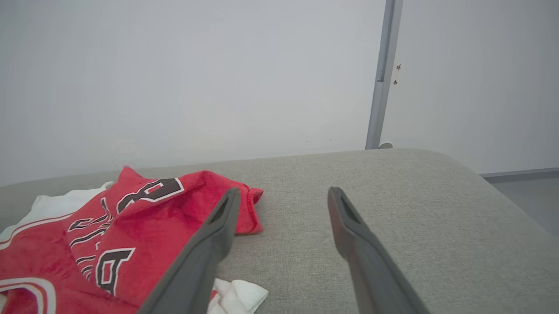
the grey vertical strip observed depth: 57.5 cm.
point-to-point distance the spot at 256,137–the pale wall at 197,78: 20.4 cm.
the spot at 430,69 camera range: 57.7 cm.
